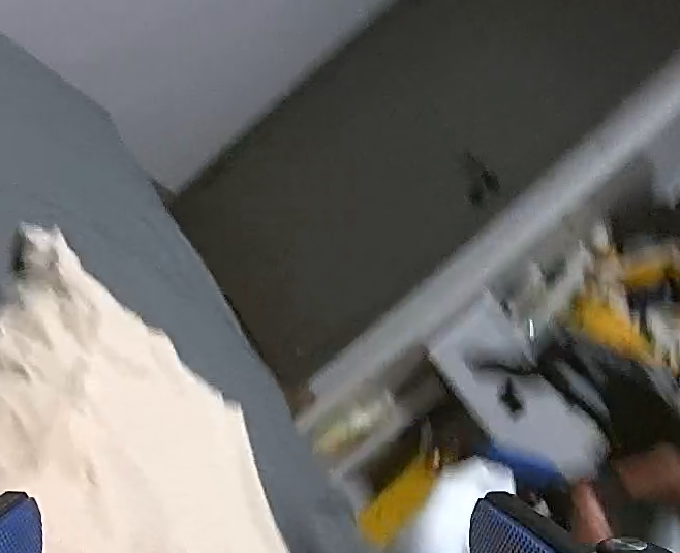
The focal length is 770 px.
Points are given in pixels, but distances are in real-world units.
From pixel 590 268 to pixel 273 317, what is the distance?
113.0 centimetres

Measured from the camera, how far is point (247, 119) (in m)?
2.83

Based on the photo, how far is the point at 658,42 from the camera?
2499 mm

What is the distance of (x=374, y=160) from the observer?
271.8 cm

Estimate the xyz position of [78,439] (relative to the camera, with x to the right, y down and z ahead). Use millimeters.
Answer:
(-112, 70, 307)

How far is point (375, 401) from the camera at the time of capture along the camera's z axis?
2.50 meters

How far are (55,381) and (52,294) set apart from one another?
7.3cm

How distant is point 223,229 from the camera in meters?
2.84

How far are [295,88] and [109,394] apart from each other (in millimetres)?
2620

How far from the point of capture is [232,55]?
2499mm

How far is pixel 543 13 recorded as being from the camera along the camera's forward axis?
2.63 meters

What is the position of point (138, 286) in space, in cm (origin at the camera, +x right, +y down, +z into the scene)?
(-13.8, 0.7, 50.9)

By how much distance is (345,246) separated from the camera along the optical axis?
2.70 metres

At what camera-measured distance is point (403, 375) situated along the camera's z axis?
2493mm

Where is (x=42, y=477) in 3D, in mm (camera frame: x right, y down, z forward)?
(-112, 77, 267)

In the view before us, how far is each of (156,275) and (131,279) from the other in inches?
1.94

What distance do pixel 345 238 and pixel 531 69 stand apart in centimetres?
91.8

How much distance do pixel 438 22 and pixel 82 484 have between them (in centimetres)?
270.8
